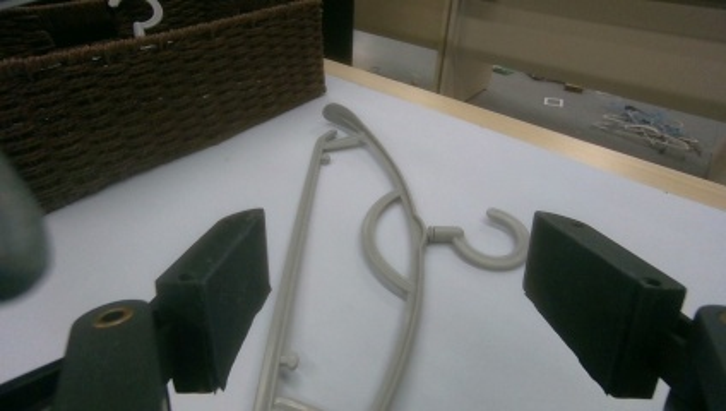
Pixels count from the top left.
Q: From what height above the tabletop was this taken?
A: It's 21.5 cm up.
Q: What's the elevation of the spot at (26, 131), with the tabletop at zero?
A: Its height is 7.0 cm.
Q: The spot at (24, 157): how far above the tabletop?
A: It's 5.2 cm up.
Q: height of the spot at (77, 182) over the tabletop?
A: It's 1.7 cm up.
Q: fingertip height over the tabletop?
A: The tips are 13.8 cm up.
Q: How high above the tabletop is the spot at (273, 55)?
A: It's 7.2 cm up.
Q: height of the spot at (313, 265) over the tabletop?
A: Its height is 0.0 cm.
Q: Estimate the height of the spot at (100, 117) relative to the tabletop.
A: Its height is 6.5 cm.
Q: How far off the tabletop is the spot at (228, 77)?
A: Its height is 6.4 cm.
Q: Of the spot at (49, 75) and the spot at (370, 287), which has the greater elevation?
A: It's the spot at (49, 75).
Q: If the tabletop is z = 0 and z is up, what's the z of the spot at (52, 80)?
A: It's 10.2 cm up.
